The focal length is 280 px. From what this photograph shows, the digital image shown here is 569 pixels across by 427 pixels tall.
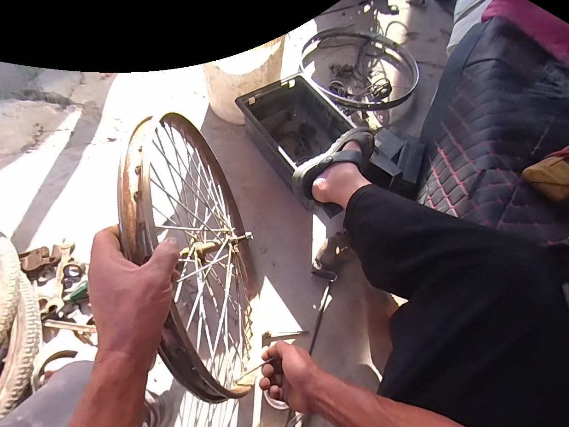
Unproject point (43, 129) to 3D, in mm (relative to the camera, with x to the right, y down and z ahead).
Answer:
(-872, -302, 1016)

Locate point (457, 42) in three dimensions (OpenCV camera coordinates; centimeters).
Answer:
(59.0, -58.3, 95.5)

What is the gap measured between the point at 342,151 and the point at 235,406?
65.7 centimetres

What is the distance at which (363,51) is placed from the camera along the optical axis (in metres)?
1.26

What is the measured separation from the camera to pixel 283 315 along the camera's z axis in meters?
0.74

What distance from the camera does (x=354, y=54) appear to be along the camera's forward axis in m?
1.25

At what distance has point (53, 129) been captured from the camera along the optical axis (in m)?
1.02

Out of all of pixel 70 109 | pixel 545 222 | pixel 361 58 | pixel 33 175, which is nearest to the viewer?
pixel 545 222

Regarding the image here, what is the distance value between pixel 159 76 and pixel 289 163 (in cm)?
73.3

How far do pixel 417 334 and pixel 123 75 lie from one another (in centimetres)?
132.4

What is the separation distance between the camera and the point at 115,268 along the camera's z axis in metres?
0.27

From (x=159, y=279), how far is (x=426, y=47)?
159.3 centimetres

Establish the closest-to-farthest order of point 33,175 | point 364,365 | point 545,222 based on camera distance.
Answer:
point 545,222 → point 364,365 → point 33,175

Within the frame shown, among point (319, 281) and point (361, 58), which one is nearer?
point (319, 281)

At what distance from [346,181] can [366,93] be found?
2.198 ft

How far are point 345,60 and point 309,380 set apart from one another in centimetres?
123.2

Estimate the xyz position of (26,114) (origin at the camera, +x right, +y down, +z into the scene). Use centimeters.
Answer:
(-96.6, -37.1, 104.9)

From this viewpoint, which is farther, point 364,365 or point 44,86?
point 44,86

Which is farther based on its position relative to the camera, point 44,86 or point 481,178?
point 44,86

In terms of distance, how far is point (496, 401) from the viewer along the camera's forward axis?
1.285 feet

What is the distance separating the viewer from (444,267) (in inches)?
16.12

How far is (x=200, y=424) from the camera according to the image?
2.068 feet

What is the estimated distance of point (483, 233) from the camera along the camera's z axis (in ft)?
1.18
